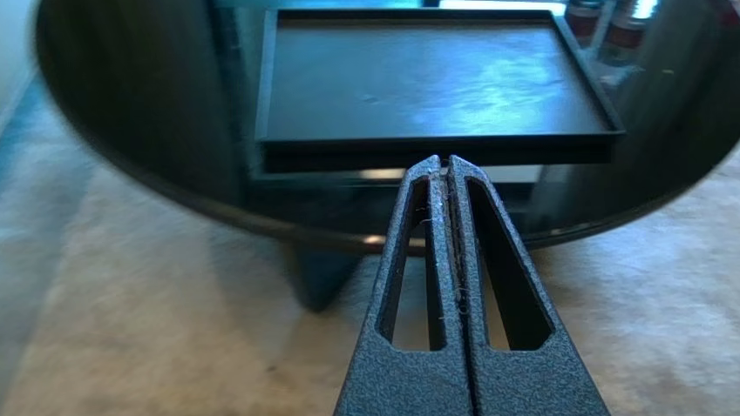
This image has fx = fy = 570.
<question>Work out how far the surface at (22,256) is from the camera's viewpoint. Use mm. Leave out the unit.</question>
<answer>949</answer>
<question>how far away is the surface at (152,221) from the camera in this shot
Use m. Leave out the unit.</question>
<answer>1.020</answer>
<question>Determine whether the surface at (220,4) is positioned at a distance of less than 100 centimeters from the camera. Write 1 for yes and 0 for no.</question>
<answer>1</answer>
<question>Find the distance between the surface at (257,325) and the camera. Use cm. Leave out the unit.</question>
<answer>90.1</answer>
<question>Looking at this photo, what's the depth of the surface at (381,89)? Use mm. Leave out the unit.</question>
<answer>596</answer>
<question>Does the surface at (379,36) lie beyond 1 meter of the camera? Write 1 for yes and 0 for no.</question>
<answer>0</answer>
